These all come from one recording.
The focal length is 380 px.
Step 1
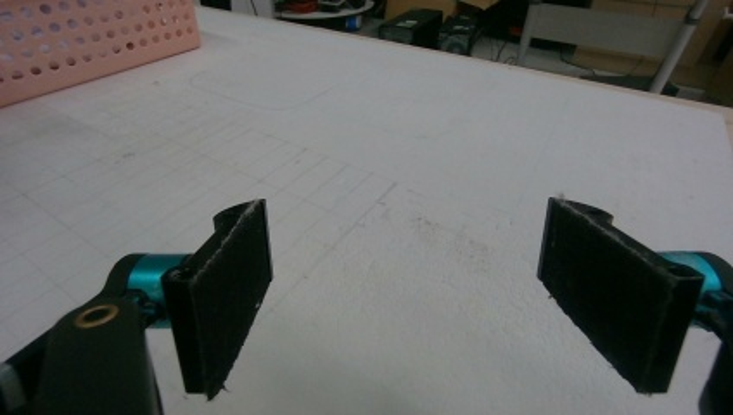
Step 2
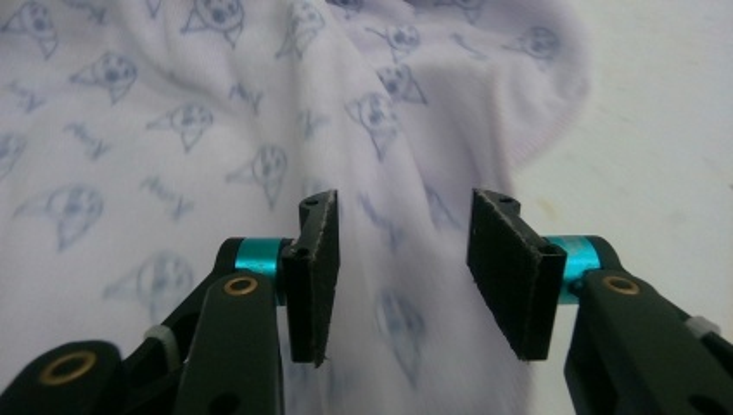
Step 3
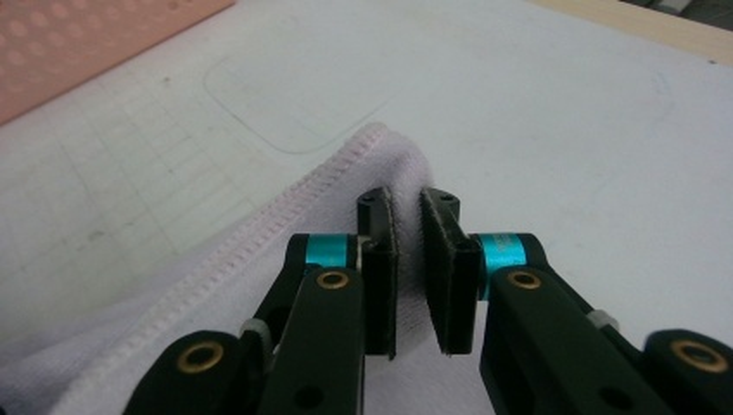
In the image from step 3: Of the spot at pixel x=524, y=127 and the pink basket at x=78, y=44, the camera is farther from the pink basket at x=78, y=44.
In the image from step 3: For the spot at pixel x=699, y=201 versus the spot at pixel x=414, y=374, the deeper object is the spot at pixel x=699, y=201.
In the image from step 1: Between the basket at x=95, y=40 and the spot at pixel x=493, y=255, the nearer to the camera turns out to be the spot at pixel x=493, y=255.
